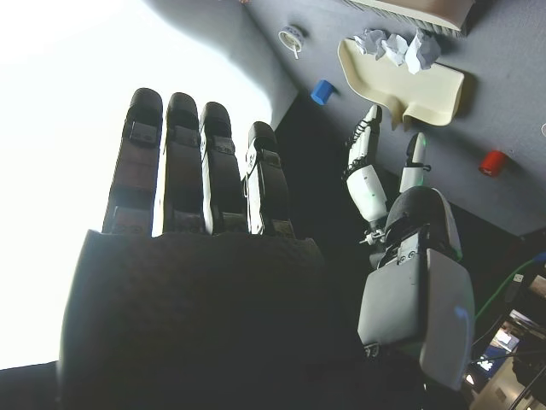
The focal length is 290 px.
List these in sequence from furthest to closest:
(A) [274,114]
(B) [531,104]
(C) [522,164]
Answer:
(A) [274,114], (C) [522,164], (B) [531,104]

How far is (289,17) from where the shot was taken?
453 mm

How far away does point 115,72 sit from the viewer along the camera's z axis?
460 mm

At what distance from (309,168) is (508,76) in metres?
0.682

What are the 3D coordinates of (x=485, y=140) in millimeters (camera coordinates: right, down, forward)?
(325, -135, 444)

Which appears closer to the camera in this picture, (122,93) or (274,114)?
(122,93)

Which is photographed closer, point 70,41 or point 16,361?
point 70,41

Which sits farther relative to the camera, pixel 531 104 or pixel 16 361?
pixel 16 361

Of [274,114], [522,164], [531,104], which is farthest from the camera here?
[274,114]

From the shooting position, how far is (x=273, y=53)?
63.5 centimetres

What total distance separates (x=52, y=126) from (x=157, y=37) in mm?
226

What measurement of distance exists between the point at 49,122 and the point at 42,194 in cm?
12.1

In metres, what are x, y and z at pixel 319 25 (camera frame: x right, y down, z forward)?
(0.056, -0.299, 0.419)

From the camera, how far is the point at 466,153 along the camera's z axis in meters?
0.518

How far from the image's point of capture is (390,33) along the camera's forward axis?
34.8 cm

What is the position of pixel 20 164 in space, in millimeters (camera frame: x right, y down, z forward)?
(-409, -95, 429)

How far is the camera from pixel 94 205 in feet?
1.764

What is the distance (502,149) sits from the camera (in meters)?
0.438

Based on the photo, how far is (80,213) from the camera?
52.6 cm

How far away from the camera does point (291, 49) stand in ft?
1.654

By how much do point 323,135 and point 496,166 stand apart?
22.84 inches

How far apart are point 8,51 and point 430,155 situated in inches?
29.24

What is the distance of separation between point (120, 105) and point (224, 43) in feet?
0.772
